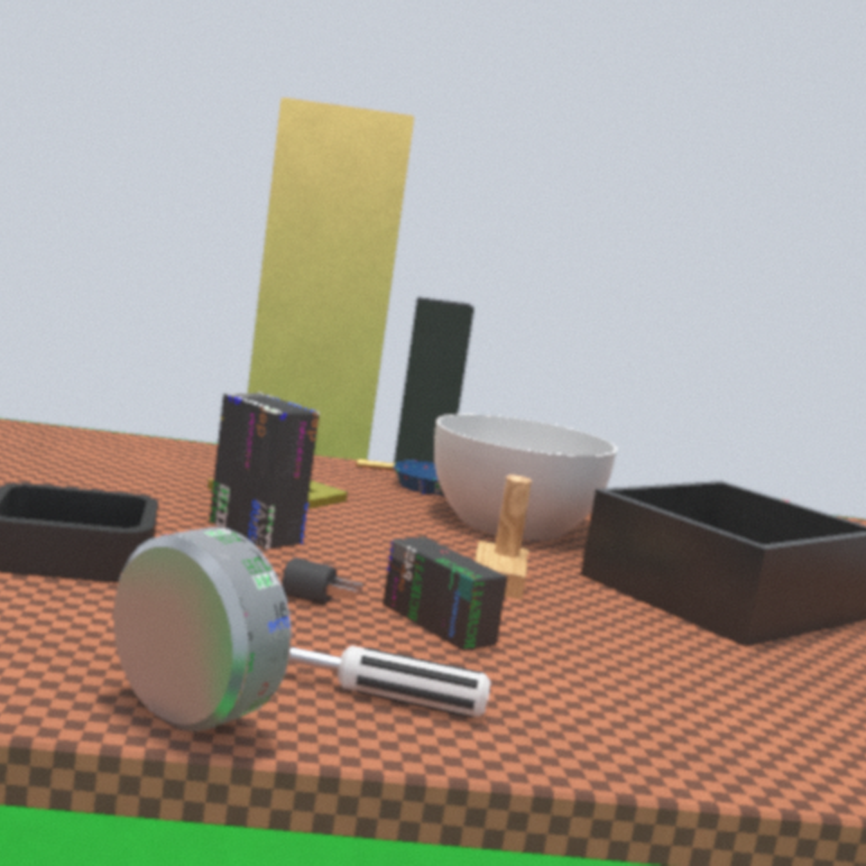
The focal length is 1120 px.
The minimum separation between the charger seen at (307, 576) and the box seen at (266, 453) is 74 millimetres.
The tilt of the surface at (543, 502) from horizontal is 71°.
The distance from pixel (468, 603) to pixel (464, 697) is 93 millimetres.
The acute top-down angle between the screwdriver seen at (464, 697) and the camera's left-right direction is 9°.
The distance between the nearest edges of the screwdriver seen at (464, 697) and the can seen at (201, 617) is 36 millimetres.
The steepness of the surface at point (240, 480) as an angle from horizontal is 90°.
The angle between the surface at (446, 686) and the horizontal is 66°.
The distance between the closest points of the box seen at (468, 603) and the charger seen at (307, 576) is 16 millimetres.
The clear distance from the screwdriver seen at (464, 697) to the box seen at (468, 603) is 69 millimetres.
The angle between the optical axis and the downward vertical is 80°.
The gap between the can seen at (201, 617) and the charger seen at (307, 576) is 139 millimetres.
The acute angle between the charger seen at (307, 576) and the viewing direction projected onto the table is 77°.
